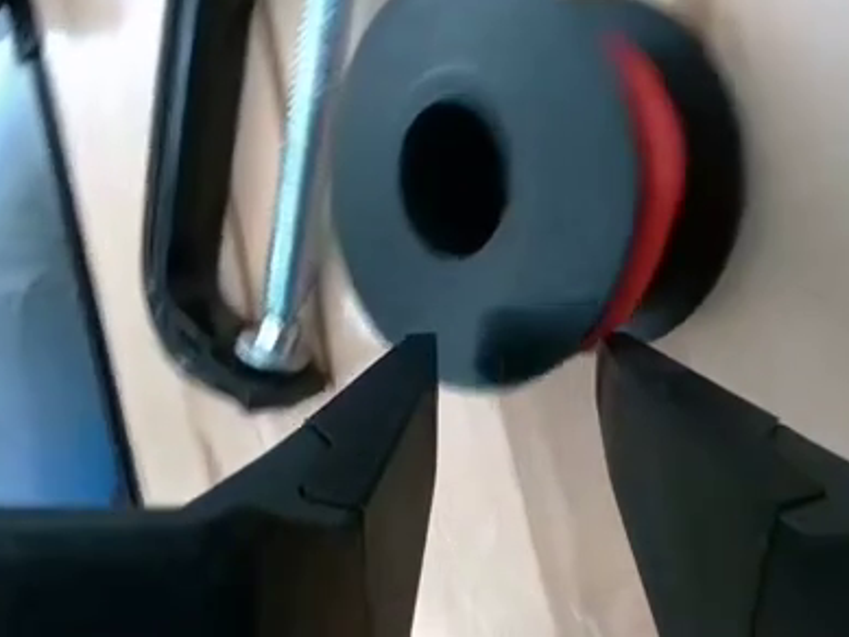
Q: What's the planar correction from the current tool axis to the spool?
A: Needs 0.1 inches right and 1.2 inches up to point at the spool.
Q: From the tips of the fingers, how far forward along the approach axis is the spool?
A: 0.2 inches in the pointing direction.
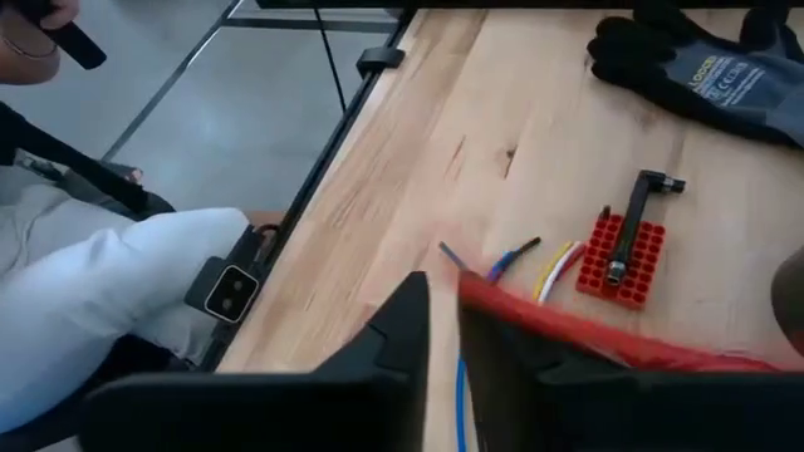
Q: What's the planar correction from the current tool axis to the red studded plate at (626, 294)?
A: Needs 5.8 inches right and 3.6 inches down to point at the red studded plate.
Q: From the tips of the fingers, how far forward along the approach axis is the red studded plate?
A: 6.0 inches in the pointing direction.
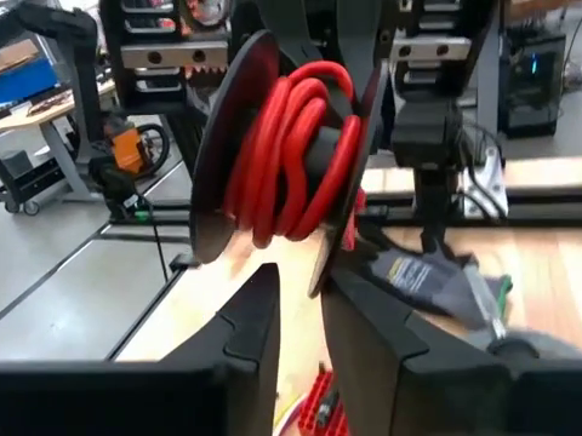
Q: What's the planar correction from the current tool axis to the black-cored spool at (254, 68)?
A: Needs 0.5 inches left and 2.2 inches up to point at the black-cored spool at (254, 68).
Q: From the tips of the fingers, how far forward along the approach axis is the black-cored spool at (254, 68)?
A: 0.4 inches in the pointing direction.
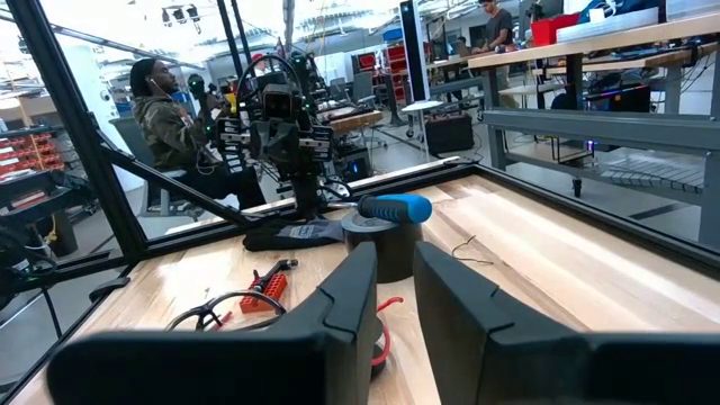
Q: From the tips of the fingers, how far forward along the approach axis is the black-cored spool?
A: 11.6 inches in the pointing direction.
